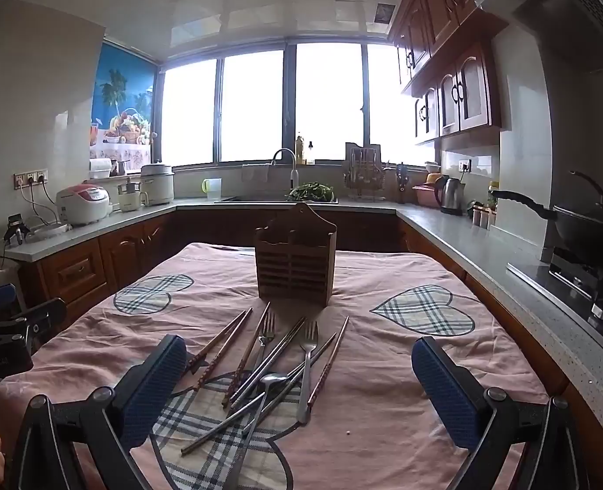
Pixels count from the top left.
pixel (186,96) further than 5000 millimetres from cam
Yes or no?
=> No.
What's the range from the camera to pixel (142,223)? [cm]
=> ~135.0 centimetres.
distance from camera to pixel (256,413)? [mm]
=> ~245 millimetres.
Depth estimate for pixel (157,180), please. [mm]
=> ~1697 millimetres.
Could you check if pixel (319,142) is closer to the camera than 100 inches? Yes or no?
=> Yes.
